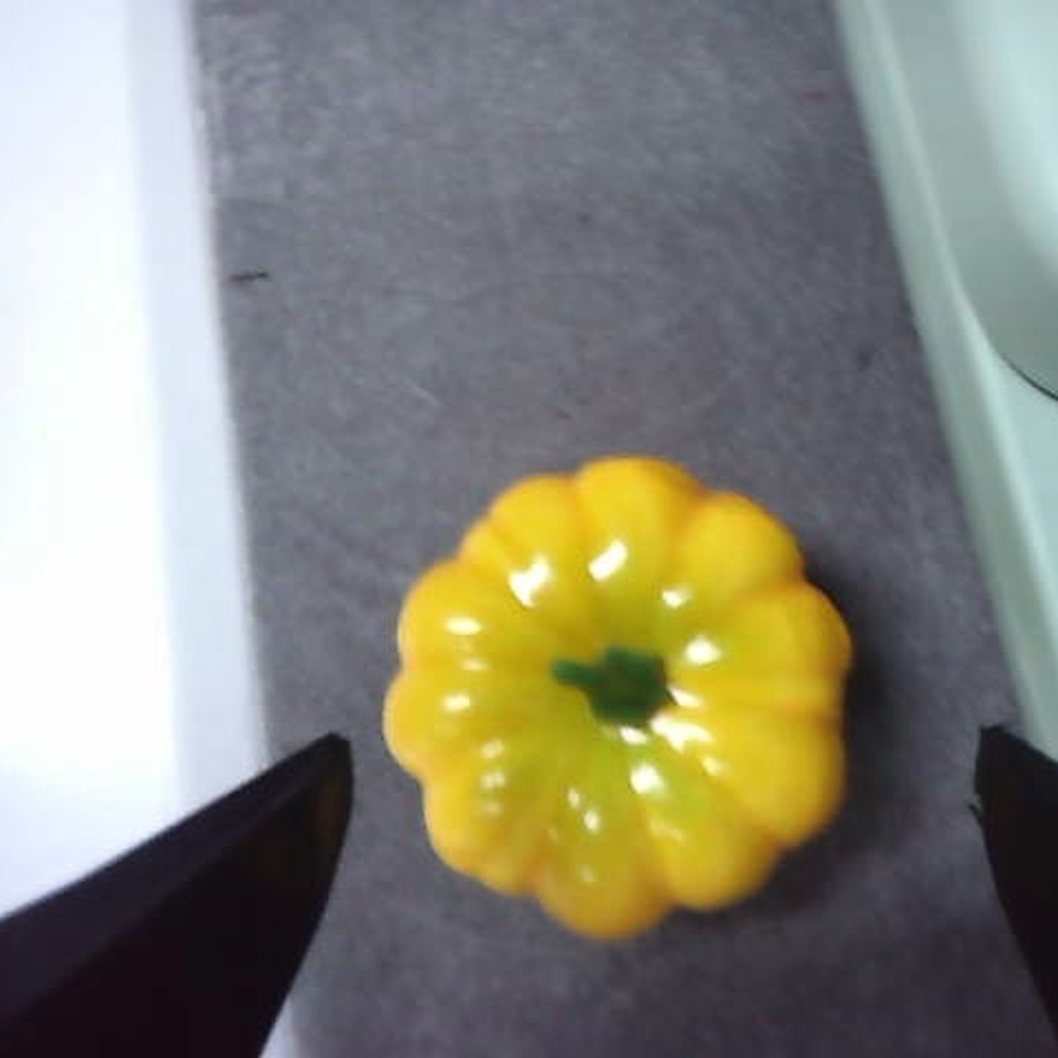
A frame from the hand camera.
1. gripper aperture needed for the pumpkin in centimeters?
About 7.6 cm.
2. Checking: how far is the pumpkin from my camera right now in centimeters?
About 15.6 cm.
